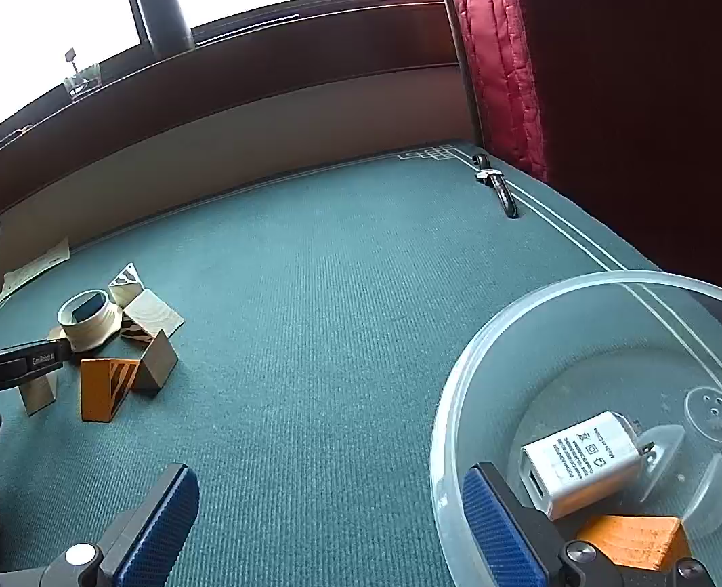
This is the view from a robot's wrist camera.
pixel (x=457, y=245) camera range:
33 centimeters
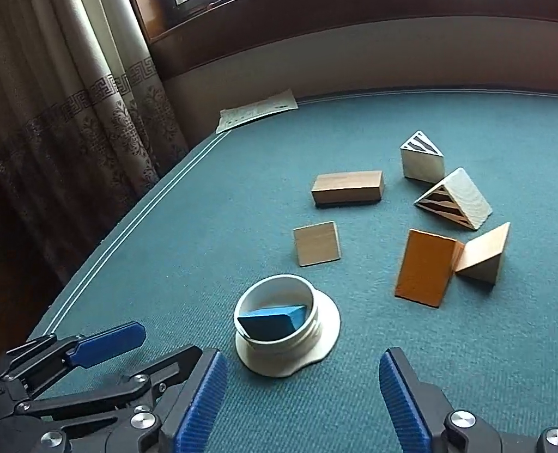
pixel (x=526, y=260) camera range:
17 centimeters
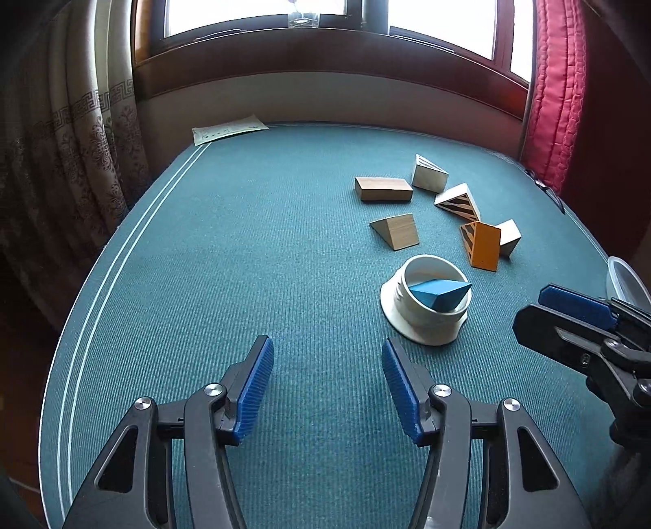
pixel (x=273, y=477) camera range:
9 centimeters
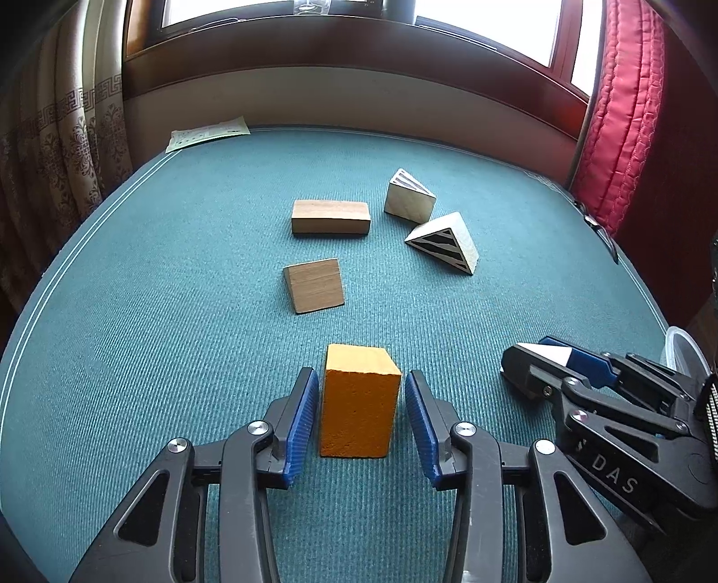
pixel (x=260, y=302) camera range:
15 centimeters
